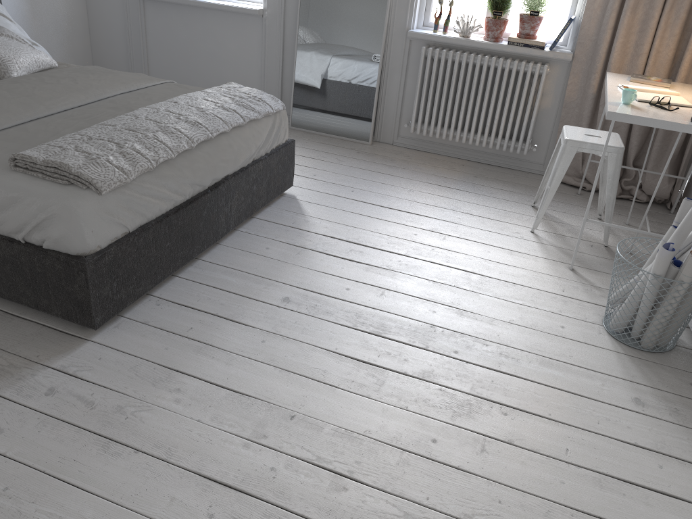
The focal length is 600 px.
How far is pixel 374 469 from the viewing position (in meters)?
1.75

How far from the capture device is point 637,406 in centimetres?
210

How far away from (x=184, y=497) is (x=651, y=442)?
4.82 feet

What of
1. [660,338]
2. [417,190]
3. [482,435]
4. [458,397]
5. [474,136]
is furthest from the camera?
[474,136]

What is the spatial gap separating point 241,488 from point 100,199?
1.08 m

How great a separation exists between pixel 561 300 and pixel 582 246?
25.5 inches

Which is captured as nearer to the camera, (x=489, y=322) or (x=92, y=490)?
(x=92, y=490)

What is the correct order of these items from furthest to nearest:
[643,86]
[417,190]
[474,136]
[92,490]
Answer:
[474,136] → [417,190] → [643,86] → [92,490]

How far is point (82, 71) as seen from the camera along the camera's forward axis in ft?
10.4

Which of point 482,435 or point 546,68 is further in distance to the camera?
point 546,68

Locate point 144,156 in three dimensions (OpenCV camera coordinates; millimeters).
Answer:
(-755, -378, 2244)

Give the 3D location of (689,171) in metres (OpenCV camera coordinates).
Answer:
(2.04, -0.51, 3.56)

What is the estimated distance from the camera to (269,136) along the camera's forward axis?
3.06 metres

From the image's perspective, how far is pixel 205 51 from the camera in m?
4.78

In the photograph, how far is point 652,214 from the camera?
12.2 feet

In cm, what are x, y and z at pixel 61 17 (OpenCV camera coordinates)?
(-227, -192, 479)

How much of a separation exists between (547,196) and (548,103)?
1.09m

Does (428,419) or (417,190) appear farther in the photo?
(417,190)

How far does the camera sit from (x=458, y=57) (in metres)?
3.97

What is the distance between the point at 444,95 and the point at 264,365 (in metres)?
2.67

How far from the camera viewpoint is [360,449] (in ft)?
5.95

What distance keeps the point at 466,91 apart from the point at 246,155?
189 cm

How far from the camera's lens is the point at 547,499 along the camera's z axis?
171 cm
